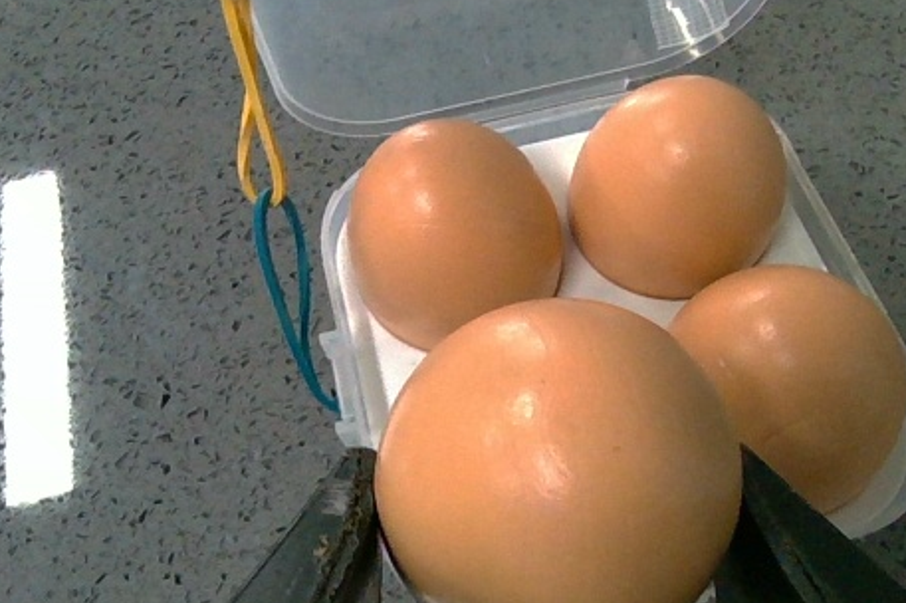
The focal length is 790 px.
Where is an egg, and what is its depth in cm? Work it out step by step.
Pixel: (556, 473)
Edges: (413, 590), (700, 375)
Apparent span = √((700 - 413)² + (590 - 375)²) = 359 px
Physical span ≈ 4.0 cm
Distance = focal length × physical span / apparent span = 790 × 4.0 / 359 = 8.8 cm
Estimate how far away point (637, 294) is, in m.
0.157
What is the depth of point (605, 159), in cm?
15.0
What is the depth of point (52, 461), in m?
0.179
